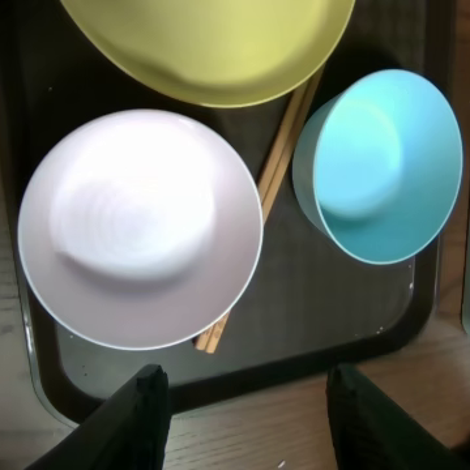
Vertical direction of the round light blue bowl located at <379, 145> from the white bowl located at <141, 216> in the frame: up
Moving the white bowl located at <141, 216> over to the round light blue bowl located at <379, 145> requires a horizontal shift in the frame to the right.
